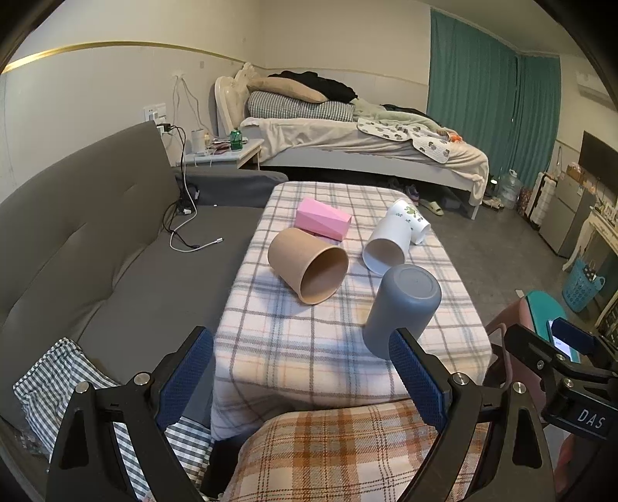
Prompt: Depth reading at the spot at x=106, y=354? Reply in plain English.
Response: Looking through the camera, the spot at x=106, y=354 is about 42.7 cm away.

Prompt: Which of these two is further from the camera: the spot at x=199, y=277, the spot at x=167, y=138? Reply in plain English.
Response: Between the spot at x=167, y=138 and the spot at x=199, y=277, the one that lies farther from the camera is the spot at x=167, y=138.

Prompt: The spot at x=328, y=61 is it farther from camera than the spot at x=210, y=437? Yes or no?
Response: Yes

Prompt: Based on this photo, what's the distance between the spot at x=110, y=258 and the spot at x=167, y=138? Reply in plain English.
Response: The distance separating the spot at x=110, y=258 and the spot at x=167, y=138 is roughly 74.6 cm.

